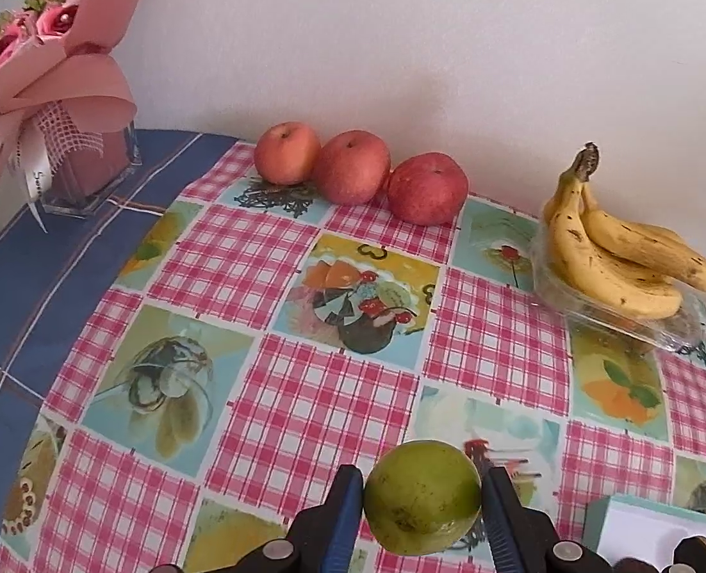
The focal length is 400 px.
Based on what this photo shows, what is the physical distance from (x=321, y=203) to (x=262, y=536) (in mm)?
313

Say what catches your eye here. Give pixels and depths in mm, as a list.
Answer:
- pink-checked tablecloth [309,408]: 264 mm
- green fruit [422,496]: 97 mm
- white wall [475,50]: 335 mm

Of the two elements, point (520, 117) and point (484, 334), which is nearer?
point (484, 334)

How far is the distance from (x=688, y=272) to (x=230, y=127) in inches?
21.91

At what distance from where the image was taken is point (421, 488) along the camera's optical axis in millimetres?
98

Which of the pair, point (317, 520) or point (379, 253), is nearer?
point (317, 520)

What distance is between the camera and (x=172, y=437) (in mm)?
243

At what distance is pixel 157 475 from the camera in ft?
0.73

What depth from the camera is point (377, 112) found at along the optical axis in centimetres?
41.8

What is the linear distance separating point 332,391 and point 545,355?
180 mm

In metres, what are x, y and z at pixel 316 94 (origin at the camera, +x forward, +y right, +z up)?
(0.424, -0.049, 0.227)

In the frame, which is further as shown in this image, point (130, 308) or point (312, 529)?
point (130, 308)

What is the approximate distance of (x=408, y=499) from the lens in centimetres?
9.7

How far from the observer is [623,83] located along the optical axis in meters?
0.29

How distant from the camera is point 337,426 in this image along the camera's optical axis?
257 mm

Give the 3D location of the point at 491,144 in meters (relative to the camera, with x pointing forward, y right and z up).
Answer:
(0.396, 0.143, 0.163)

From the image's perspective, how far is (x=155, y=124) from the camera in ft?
1.67

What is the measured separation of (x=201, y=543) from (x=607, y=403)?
33.3 cm
